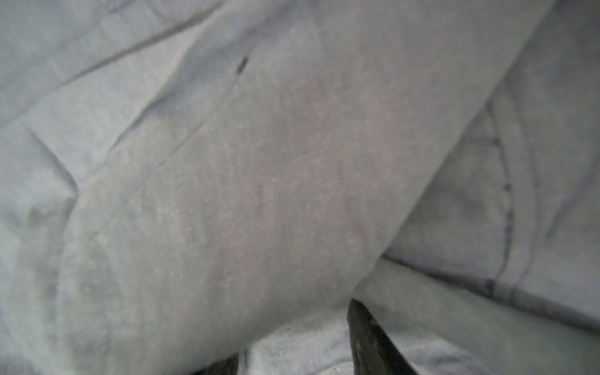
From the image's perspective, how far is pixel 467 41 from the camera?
69 millimetres

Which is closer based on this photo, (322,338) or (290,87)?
(290,87)

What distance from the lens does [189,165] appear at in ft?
0.266

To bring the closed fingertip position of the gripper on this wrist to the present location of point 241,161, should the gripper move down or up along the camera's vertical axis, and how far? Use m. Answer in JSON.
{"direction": "up", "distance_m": 0.060}

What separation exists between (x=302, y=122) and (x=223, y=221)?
0.155 feet

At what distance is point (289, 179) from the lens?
0.266 ft

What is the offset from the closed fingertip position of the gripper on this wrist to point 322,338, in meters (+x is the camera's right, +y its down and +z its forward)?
(0.015, 0.013, 0.002)

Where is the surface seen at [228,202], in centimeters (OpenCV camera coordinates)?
(-2.5, 0.5, 8.3)

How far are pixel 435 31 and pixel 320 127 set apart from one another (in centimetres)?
4.7

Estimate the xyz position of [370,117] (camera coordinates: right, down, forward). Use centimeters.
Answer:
(2.8, -2.4, 7.6)

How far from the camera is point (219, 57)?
0.074 m

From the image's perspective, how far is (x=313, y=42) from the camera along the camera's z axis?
72 millimetres

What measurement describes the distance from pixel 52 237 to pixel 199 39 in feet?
0.340

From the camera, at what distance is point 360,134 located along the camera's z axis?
77 mm

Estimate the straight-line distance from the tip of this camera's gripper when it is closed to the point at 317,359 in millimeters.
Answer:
26

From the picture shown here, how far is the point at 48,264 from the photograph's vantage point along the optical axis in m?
0.094

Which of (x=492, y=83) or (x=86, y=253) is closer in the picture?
(x=492, y=83)

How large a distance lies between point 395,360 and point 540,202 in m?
0.070

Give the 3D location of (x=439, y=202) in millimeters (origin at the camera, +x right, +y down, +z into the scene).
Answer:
(56, 5, 80)

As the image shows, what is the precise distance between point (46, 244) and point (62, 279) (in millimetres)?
17

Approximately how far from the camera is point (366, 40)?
71mm

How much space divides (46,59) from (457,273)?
0.584ft

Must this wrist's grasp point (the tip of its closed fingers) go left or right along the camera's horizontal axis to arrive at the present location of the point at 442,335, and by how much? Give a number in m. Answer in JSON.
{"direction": "right", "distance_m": 0.060}

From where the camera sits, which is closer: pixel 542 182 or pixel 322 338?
pixel 542 182

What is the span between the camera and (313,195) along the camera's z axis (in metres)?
0.081
